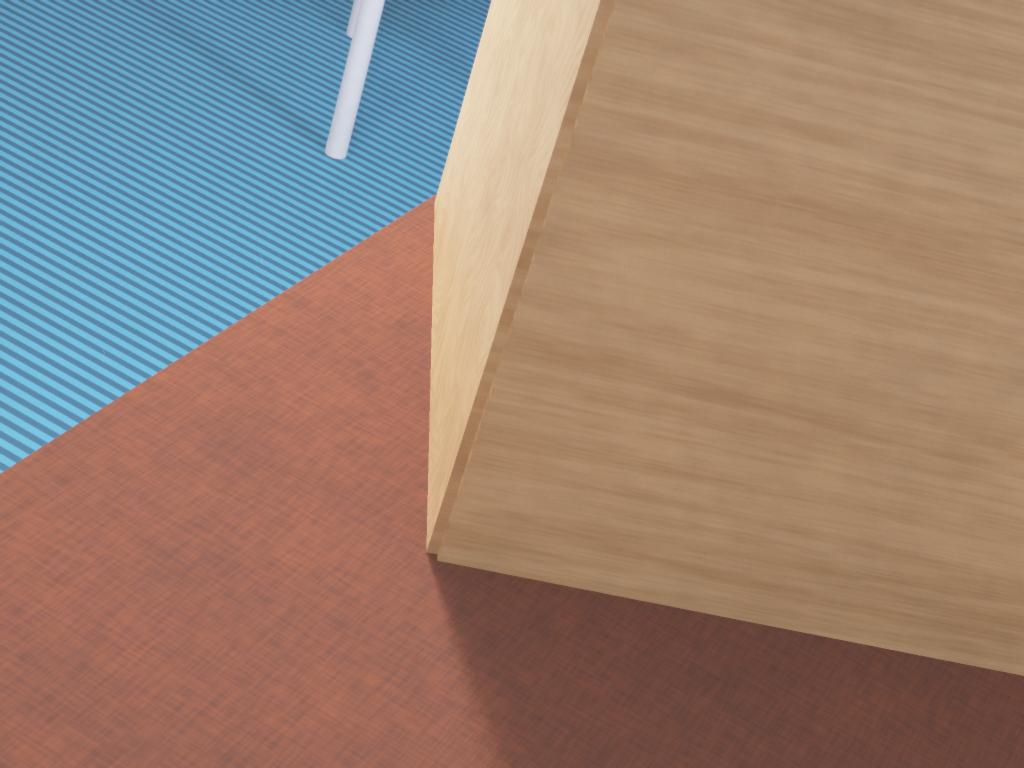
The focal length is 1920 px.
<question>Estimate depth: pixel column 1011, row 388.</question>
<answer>Roughly 63cm.</answer>
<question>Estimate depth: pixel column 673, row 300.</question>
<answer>Pixel column 673, row 300 sits about 61cm away.</answer>
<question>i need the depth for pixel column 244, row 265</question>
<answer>The camera is 219cm from pixel column 244, row 265.</answer>
